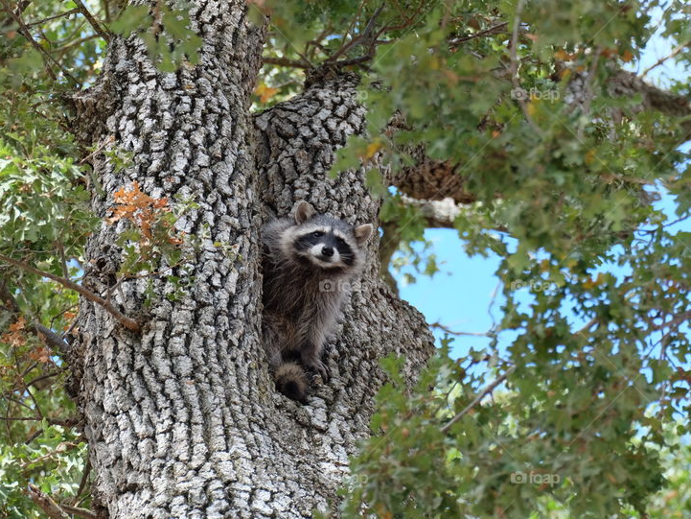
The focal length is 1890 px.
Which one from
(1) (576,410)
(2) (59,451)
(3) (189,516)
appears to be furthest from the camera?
(2) (59,451)

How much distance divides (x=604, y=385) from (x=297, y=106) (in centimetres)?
743

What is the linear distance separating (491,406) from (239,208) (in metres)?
3.72

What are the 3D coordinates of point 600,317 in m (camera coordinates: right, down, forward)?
(0.89, 0.20, 6.57)

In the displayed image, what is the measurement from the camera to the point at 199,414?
856 cm

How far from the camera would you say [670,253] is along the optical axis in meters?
6.72

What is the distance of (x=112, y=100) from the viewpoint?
11.2 metres

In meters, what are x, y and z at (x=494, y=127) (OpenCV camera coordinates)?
(0.75, -0.67, 9.56)

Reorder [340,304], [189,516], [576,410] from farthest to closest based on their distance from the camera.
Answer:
1. [340,304]
2. [189,516]
3. [576,410]

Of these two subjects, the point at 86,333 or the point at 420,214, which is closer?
the point at 420,214

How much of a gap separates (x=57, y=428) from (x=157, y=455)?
4.88 ft

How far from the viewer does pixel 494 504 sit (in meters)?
6.35

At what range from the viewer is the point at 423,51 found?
5.98 m

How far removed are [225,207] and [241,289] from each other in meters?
0.56

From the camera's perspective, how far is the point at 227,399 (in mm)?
8799

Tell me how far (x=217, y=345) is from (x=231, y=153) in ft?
6.08

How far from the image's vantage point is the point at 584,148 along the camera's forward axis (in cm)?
600

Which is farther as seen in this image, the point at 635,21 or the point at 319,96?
the point at 319,96

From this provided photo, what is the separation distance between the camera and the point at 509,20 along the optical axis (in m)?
9.15

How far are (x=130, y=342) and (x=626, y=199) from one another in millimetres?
3208

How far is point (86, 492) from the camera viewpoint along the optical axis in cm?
1059

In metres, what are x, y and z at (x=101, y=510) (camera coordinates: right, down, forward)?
(-1.16, 1.19, 8.94)
